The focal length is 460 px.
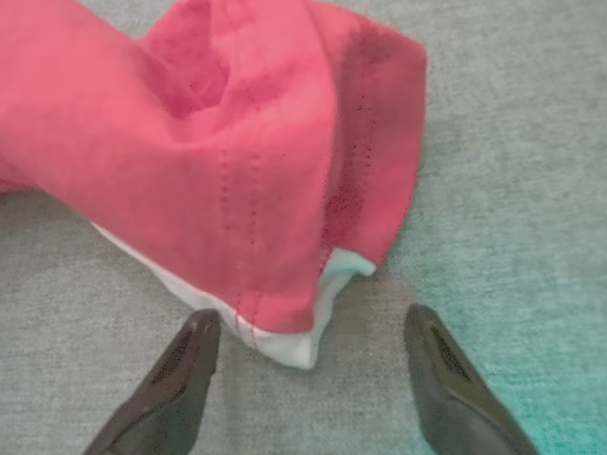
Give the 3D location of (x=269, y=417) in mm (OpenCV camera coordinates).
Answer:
(-8, 42, 96)

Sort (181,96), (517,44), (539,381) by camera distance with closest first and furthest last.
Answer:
(539,381)
(181,96)
(517,44)

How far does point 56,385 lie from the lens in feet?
0.37

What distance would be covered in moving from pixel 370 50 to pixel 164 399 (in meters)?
0.08

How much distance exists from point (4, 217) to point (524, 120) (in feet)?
0.51

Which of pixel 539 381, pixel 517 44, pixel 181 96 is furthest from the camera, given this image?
pixel 517 44

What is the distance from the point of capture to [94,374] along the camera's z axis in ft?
0.36

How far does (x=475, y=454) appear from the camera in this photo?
6.7 cm

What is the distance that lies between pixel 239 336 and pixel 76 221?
65 mm

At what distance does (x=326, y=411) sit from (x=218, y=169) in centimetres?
5.5

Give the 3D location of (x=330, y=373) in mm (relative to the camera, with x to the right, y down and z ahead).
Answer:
(6, 32, 98)

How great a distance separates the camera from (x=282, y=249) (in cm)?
9.0

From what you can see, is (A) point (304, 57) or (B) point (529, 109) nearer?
(A) point (304, 57)

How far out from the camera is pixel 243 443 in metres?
0.10

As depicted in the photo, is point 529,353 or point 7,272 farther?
point 7,272

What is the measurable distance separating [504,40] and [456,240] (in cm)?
6.5

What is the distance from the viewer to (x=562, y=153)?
0.365ft

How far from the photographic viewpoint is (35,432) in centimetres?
10.8

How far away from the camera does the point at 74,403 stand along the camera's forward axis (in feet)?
0.36

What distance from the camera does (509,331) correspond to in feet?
0.31

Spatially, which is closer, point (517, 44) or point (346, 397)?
point (346, 397)

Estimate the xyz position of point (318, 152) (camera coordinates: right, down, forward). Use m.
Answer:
(0.003, -0.013, 0.084)
